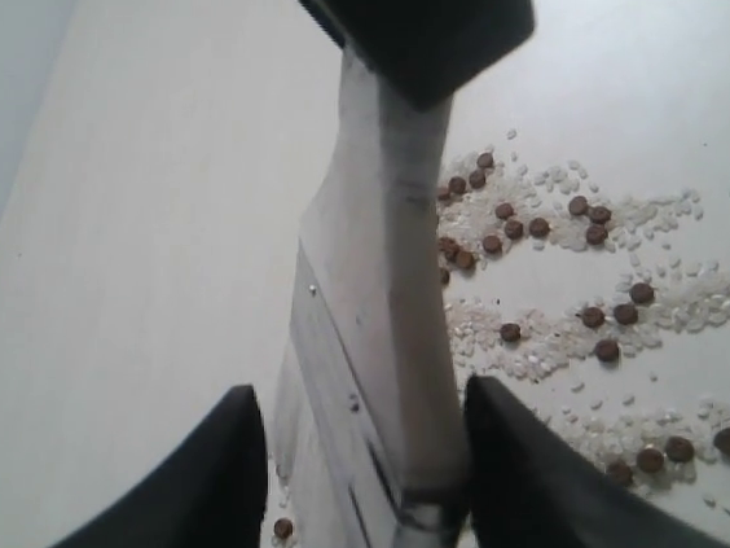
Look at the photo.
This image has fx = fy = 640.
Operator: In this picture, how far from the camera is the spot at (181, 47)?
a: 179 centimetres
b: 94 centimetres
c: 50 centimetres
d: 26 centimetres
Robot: c
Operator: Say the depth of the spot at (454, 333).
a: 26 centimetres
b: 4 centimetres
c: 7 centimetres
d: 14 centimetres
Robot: a
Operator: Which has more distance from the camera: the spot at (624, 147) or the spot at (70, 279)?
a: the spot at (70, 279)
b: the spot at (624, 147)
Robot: a
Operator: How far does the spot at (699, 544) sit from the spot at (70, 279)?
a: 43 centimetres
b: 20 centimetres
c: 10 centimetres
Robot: a
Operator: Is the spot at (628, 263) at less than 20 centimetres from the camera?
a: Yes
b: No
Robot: b
